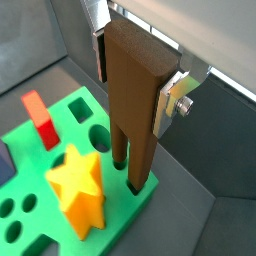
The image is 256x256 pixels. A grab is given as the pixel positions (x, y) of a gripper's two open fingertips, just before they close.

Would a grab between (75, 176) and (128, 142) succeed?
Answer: No

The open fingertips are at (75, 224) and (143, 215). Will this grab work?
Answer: No

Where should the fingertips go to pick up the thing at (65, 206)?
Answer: [[47, 209], [109, 167]]

